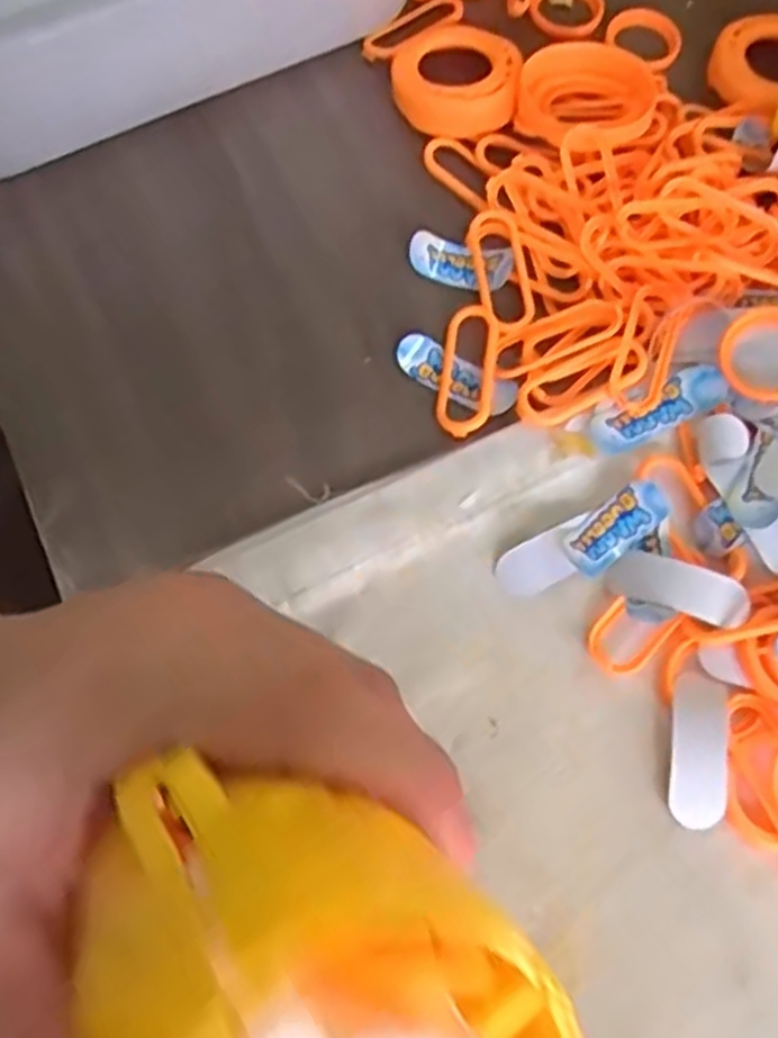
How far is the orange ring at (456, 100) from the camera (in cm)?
38.4
